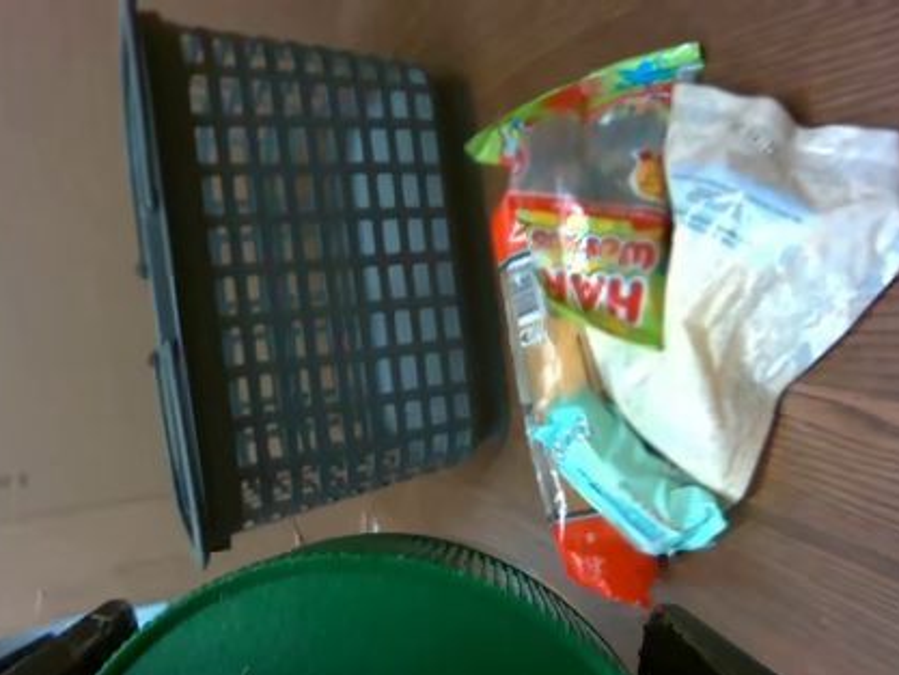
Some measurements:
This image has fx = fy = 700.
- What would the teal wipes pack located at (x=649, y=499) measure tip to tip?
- 0.115 m
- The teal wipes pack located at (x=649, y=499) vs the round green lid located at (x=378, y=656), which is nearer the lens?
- The round green lid
